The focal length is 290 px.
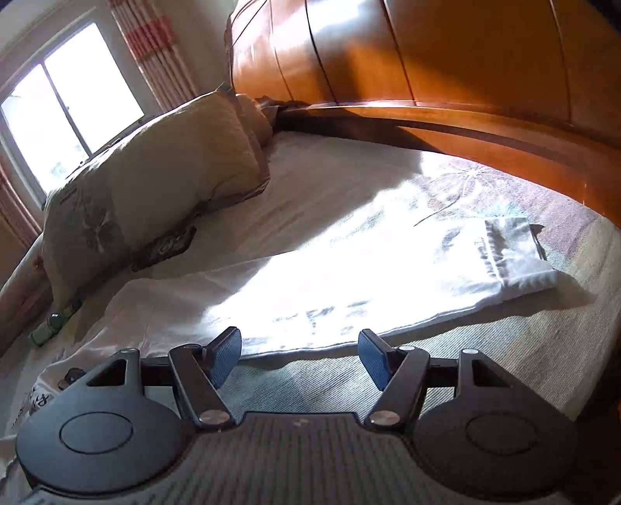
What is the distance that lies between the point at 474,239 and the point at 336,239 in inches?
5.69

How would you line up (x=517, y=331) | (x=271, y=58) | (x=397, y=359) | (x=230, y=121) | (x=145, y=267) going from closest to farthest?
(x=397, y=359) → (x=517, y=331) → (x=145, y=267) → (x=230, y=121) → (x=271, y=58)

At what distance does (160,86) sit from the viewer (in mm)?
1812

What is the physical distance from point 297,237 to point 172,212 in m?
0.346

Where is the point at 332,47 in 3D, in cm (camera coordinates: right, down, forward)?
(6.5, -44.0, 45.7)

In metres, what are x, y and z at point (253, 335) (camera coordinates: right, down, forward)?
(-0.042, 0.061, 0.250)

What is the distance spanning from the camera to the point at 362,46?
0.382 metres

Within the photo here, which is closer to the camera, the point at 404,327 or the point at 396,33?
the point at 404,327

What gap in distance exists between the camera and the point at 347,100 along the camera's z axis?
0.535 metres

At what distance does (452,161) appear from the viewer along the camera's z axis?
33.4 centimetres

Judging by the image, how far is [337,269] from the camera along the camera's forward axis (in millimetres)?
271

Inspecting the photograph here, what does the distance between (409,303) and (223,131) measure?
0.542 metres

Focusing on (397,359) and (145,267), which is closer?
(397,359)

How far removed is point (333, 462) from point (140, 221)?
624 millimetres

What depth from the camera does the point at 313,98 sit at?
66.5cm

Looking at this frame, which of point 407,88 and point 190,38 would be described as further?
point 190,38

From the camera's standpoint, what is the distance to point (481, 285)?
0.589 ft

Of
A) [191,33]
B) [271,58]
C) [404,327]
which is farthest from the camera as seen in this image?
[191,33]

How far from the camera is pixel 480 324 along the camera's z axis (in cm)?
16.3

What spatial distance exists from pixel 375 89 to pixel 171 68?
7.243 ft

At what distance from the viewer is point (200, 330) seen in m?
0.290

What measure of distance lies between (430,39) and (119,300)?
0.627 m

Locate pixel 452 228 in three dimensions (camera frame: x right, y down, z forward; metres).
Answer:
(0.142, -0.036, 0.242)
